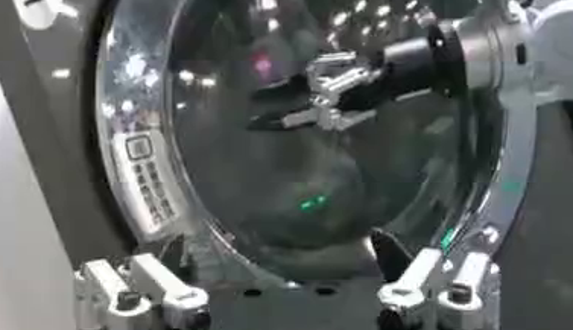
(1) In this picture, how far from the camera is the small printed sticker? Answer in inches. Digits only.
Solution: 19.0
(2) Between the point at (429, 122) and the point at (120, 148), how far is it? Answer in inches. Digits only.
Solution: 14.3
(3) How far is it from the point at (453, 134) over to the point at (239, 58)? Answer in inches. Digits only.
Solution: 10.8
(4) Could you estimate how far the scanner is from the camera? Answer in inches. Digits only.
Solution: no scanner in this image
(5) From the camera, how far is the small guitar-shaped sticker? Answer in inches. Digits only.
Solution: small guitar-shaped sticker not found
